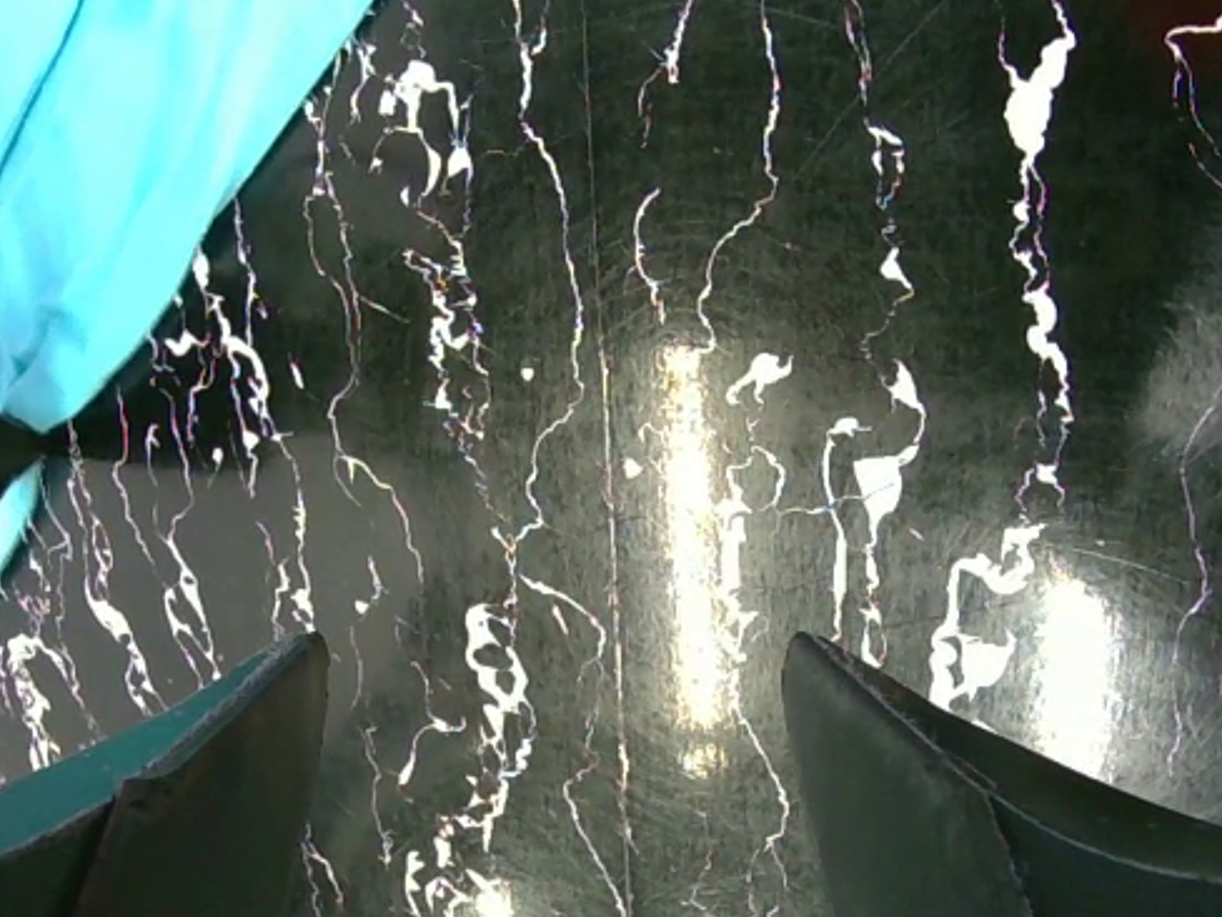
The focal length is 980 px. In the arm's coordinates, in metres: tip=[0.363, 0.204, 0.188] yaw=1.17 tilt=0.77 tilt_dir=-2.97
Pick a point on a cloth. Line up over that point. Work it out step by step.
Cloth: at (66, 86)
Where the gripper would land: (824, 466)
Gap right in the image: about -0.301 m
Gap up in the image: about 0.133 m
Image right, in the arm's axes = (cos(yaw), sin(yaw)) = (cos(1.17), sin(1.17)) = (0.390, 0.921)
Image up, in the arm's axes = (-sin(yaw), cos(yaw)) = (-0.921, 0.390)
Move = gap right * image right + gap up * image up = -0.301 * (0.390, 0.921) + 0.133 * (-0.921, 0.390) = (-0.240, -0.225) m
Target = tip + move = (0.363, 0.204) + (-0.240, -0.225) = (0.123, -0.021) m
Distance to move = sqrt((-0.240)^2 + (-0.225)^2) = 0.329 m
Lined up already (within 0.02 m)? 0.329 >= 0.02, so no
